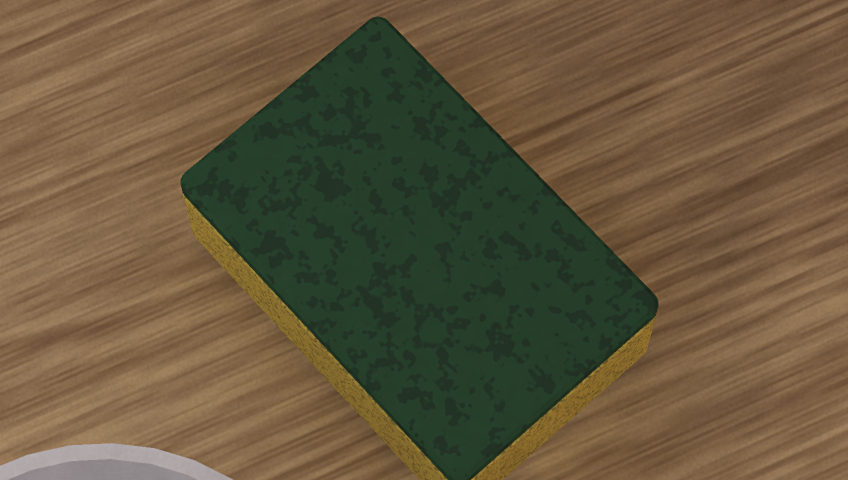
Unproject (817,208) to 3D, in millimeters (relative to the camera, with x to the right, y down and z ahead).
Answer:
(90, -7, 638)

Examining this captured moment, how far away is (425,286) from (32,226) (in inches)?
3.91

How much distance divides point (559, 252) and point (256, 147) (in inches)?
2.74

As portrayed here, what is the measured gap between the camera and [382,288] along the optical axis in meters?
0.595

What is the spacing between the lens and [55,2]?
65.4 centimetres

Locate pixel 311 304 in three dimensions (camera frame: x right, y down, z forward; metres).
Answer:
(-0.024, 0.014, 0.594)

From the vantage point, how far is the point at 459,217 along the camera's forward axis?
60.0 centimetres

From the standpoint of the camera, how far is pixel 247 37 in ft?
2.136

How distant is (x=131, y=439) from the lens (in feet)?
2.036

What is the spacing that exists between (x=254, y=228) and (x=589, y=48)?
0.100m

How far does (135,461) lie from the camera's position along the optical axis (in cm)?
51.4

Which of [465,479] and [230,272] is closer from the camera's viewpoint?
[465,479]

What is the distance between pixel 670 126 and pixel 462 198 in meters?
0.067

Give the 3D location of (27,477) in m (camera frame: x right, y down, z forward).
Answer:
(-0.073, 0.044, 0.516)

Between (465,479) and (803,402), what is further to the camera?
(803,402)

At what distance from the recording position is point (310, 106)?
60.9 centimetres

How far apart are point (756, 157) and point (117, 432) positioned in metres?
0.158

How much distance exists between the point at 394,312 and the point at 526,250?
0.031 meters

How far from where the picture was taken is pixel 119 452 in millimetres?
515

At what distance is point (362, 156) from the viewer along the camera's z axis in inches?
23.81
